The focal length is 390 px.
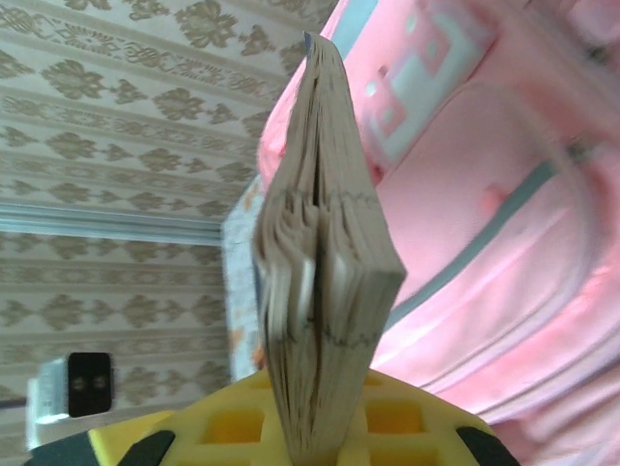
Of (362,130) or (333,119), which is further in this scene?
(362,130)

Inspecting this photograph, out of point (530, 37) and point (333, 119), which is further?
point (530, 37)

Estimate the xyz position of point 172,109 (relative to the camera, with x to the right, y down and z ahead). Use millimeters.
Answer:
(-205, -183, 581)

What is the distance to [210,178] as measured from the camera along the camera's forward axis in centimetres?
75.3

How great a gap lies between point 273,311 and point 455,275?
21.5cm

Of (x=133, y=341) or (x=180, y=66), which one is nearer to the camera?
(x=180, y=66)

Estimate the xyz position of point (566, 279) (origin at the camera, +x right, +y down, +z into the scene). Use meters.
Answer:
(0.126, 0.023, 0.190)

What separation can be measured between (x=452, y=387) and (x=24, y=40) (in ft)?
1.86

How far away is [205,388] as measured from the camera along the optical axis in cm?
77.6

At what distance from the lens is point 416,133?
11.18 inches

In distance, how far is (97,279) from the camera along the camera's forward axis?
2.518ft

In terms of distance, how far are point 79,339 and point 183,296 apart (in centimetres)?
20.6

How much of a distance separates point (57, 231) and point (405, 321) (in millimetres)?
746

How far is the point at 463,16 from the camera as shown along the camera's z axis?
0.830ft

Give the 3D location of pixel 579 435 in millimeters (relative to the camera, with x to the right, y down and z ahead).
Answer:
(124, 93, 178)

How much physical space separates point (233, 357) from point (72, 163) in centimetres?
44.3

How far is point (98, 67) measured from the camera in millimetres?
496

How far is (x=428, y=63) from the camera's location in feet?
0.91

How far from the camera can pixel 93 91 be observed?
20.82 inches

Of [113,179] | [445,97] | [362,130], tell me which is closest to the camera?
[445,97]

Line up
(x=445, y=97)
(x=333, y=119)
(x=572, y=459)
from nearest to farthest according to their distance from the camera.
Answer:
(x=333, y=119) → (x=572, y=459) → (x=445, y=97)

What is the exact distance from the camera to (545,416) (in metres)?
0.20

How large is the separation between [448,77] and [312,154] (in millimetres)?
232
